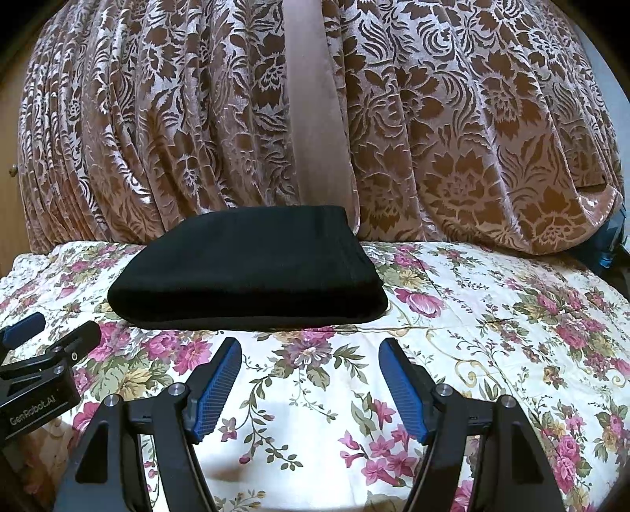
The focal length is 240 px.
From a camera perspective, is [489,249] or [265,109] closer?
[265,109]

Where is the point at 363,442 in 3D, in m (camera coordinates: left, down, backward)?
(-0.036, 0.112, -0.130)

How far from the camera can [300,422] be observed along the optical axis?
0.143m

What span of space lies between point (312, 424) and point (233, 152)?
438mm

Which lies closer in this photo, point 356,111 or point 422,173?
point 356,111

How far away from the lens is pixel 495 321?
0.240 metres

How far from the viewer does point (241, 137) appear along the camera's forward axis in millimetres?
366

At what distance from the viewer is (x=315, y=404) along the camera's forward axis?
158 millimetres

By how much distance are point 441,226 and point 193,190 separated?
0.577 m

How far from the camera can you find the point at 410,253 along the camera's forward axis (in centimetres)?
42.5

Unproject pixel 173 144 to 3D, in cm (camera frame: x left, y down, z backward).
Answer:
(27.5, -26.2, -38.2)

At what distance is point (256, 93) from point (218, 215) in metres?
0.275

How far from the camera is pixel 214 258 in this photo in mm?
254

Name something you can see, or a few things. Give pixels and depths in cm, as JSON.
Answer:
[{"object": "bedspread", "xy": [492, 315], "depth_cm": 25.2}]

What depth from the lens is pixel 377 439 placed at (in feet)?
0.434

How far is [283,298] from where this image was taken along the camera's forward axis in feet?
0.733

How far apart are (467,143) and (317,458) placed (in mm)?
535

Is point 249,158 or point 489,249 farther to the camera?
point 489,249
